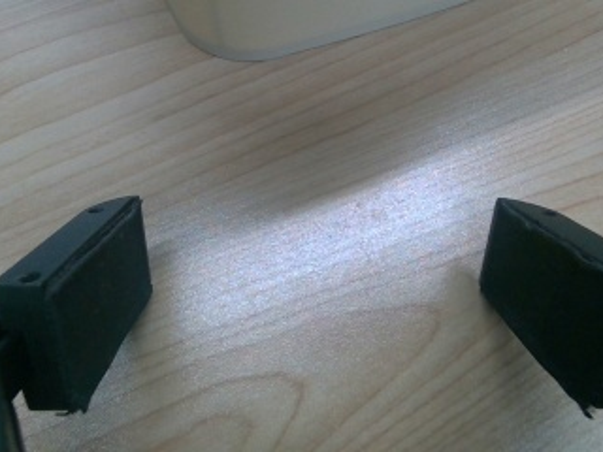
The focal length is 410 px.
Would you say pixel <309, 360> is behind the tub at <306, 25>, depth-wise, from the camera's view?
nope

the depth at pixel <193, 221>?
10.5 centimetres

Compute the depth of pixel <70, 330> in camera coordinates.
6.1 centimetres

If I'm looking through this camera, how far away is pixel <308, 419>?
8.7 centimetres

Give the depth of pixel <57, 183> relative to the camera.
10.9 centimetres

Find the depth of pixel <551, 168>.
11.5 centimetres

